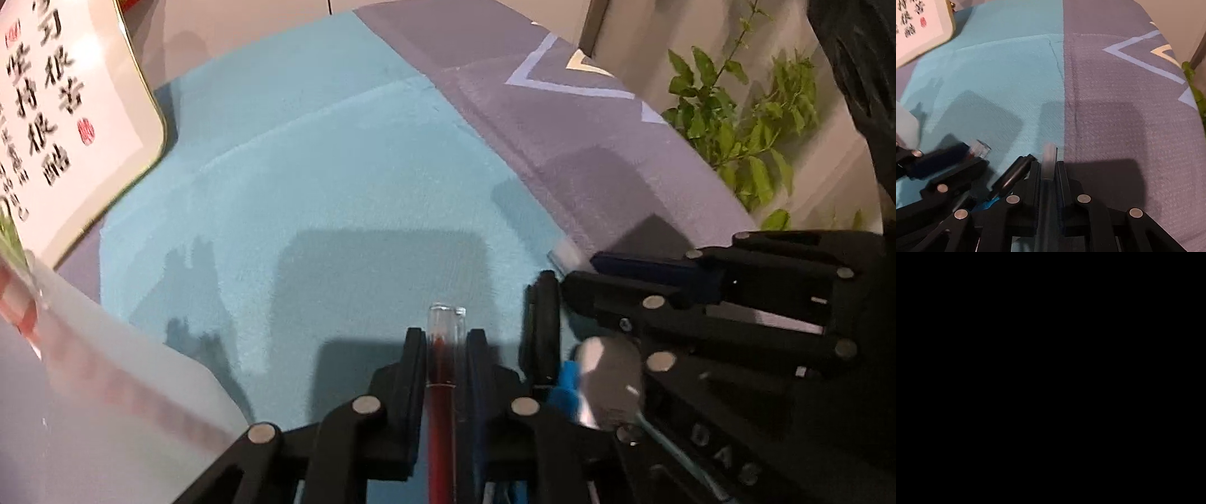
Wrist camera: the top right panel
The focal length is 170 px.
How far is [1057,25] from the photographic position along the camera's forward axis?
21.5 centimetres

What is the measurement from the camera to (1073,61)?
7.00 inches

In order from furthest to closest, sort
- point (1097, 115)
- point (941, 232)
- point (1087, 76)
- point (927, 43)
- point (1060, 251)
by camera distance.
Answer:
1. point (927, 43)
2. point (1087, 76)
3. point (1097, 115)
4. point (1060, 251)
5. point (941, 232)

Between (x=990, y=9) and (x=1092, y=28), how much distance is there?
222mm

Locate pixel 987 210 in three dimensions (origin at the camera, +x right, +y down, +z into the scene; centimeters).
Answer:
(-3.0, 4.0, 6.9)

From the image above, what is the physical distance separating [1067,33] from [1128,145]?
0.162 meters

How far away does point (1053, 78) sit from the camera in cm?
16.9

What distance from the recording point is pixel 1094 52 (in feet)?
0.596

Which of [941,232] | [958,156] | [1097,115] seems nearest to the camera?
[941,232]

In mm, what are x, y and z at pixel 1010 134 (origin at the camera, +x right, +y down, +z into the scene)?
(-36, 7, 146)

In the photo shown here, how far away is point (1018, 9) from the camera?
254 millimetres

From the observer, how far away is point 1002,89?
16.9cm

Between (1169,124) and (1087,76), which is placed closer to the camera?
(1169,124)

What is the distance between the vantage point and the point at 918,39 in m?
0.212

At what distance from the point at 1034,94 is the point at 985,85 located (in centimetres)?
6.0

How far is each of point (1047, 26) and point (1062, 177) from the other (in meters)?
0.210

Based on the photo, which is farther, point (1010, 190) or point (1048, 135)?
point (1048, 135)

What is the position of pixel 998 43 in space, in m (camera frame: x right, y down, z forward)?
(-0.072, -0.115, 0.208)

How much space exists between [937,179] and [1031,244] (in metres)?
0.081

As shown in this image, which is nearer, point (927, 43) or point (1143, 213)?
point (1143, 213)

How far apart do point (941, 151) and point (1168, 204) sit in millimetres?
189

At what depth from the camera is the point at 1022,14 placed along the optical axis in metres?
0.243

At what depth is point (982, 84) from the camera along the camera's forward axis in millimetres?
176
